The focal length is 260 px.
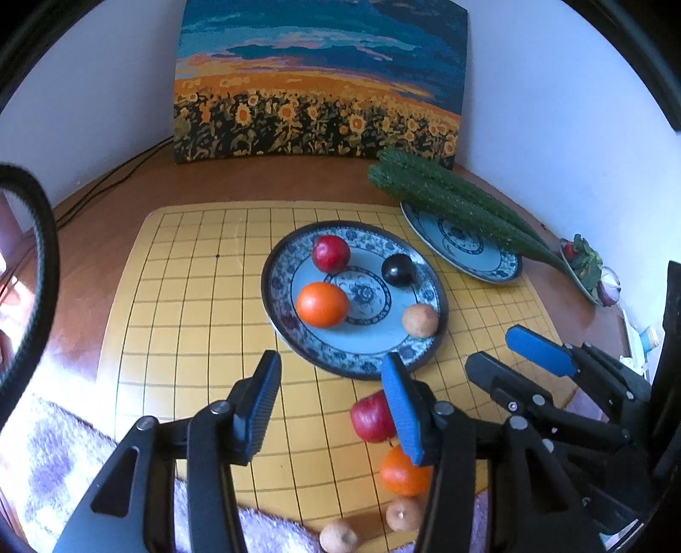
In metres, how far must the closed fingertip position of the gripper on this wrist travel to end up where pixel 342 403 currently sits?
0.046

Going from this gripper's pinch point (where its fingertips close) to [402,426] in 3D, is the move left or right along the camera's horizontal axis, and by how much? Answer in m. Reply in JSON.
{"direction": "right", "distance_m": 0.026}

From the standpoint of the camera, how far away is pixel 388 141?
37.4cm

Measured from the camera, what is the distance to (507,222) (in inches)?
9.95

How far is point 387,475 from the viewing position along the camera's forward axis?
0.111 meters

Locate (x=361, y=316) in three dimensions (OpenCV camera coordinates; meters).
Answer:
(0.024, 0.020, 0.193)

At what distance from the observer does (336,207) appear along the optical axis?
0.278 metres

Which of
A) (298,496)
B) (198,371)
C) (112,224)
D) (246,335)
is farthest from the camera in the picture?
(112,224)

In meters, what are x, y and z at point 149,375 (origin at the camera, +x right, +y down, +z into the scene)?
(-0.121, 0.058, 0.138)

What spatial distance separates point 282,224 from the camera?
0.244 m

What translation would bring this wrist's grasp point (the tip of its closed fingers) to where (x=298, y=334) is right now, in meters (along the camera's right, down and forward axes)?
(-0.020, -0.005, 0.039)

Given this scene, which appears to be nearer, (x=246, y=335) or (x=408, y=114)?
(x=246, y=335)

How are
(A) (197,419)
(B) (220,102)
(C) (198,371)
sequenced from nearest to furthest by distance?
(A) (197,419)
(C) (198,371)
(B) (220,102)

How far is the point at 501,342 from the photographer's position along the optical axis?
0.676 ft

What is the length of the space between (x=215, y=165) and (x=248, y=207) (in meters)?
0.124

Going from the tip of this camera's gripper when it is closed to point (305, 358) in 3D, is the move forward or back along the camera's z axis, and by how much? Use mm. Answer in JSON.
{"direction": "forward", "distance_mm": 22}

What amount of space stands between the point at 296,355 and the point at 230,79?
36.2 centimetres

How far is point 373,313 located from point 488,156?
0.497m

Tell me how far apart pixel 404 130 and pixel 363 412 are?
42.7cm

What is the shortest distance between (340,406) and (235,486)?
84 mm

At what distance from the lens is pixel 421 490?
105 millimetres

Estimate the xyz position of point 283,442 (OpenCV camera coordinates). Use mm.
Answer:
(-27, 90, 134)

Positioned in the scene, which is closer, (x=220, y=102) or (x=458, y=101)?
(x=220, y=102)

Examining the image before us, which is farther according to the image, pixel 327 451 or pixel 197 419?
pixel 327 451

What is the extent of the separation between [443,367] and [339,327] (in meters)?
0.088

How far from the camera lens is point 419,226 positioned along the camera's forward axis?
27.4 centimetres

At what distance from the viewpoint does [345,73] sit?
11.37 inches
